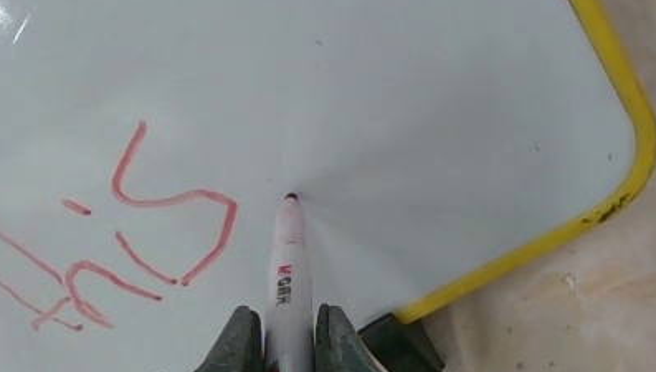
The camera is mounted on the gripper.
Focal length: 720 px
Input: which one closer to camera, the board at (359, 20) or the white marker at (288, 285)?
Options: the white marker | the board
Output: the white marker
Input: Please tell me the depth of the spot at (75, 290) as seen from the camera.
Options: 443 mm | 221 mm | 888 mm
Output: 221 mm
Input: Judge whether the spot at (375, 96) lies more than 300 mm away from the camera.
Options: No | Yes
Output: No
